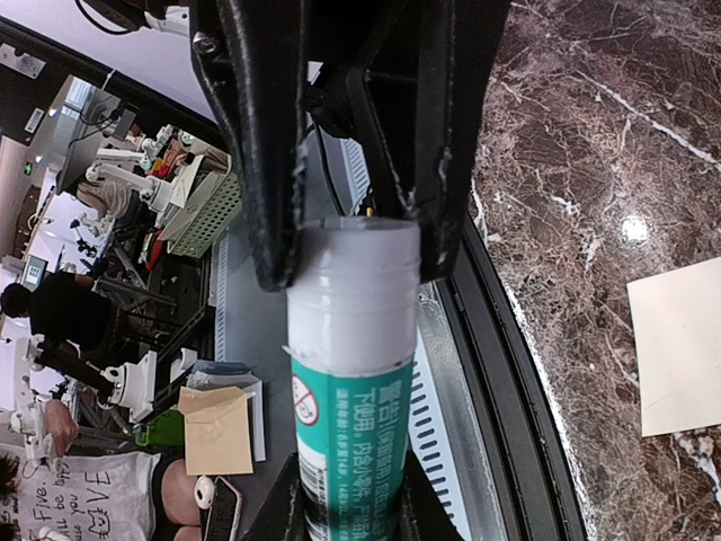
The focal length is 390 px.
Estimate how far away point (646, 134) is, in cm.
24.3
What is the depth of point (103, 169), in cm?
99.5
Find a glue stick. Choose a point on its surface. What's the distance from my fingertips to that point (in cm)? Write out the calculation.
Where the fingertips would meet: pixel (351, 467), depth: about 9.4 cm
Glue stick: pixel (354, 292), depth: about 5.7 cm
Forward = object depth - fingertip depth = 5.7 - 9.4 = -3.7 cm
Right of the fingertips: about 0.0 cm
Down from the fingertips: about -4.9 cm
Distance = sqrt(forward^2 + right^2 + down^2) = sqrt((-3.7)^2 + 0.0^2 + (-4.9)^2) = 6.1 cm
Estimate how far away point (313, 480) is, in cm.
7.0
